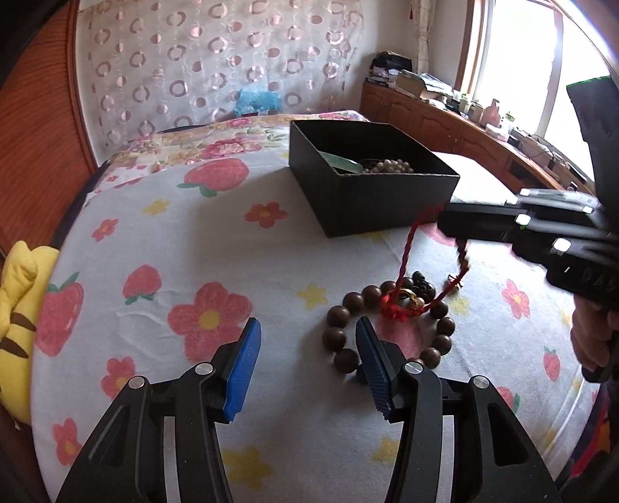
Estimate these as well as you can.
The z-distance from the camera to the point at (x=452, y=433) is 9.4cm.
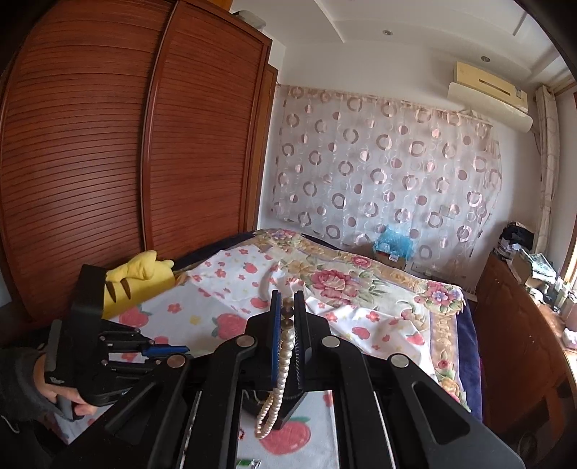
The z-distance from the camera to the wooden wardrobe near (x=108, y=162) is 62.4cm.
